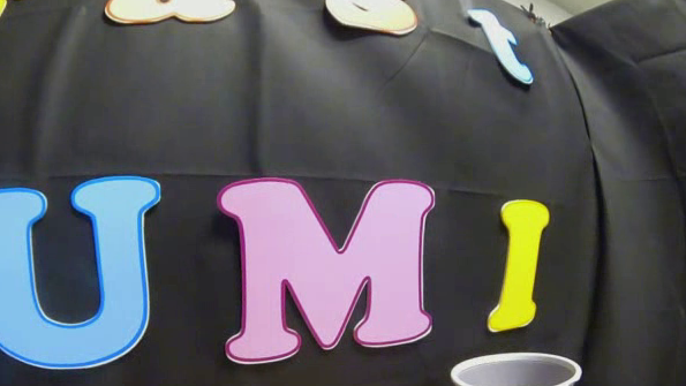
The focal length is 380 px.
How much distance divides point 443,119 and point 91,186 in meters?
0.545

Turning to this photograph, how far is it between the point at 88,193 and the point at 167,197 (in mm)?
106

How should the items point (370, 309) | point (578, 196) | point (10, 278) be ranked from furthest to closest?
point (578, 196)
point (370, 309)
point (10, 278)

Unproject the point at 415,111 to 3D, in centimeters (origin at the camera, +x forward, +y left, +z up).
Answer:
(59.2, -12.2, 15.6)

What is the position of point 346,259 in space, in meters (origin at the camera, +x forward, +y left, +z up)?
(0.495, -0.006, -0.102)

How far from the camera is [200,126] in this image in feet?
1.510

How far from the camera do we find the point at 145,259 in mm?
400

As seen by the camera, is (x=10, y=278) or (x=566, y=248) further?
(x=566, y=248)

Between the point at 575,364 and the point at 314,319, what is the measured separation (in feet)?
1.358

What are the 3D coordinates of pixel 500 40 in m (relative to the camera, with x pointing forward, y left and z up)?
(0.761, -0.388, 0.428)

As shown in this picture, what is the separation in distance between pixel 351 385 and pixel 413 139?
44.1 cm

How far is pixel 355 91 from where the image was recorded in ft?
1.834

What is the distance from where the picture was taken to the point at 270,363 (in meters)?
0.445

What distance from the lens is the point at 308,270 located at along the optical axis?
0.474 metres

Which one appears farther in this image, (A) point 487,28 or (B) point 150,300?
(A) point 487,28

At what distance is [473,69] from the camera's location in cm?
67.7

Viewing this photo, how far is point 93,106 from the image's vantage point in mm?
415

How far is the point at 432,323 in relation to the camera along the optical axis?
0.538m

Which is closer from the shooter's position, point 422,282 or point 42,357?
point 42,357

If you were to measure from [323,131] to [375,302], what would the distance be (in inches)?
11.17

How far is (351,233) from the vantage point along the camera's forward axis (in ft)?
1.654

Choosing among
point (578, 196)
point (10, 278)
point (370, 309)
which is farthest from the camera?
point (578, 196)

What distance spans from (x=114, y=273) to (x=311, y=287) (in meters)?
0.259
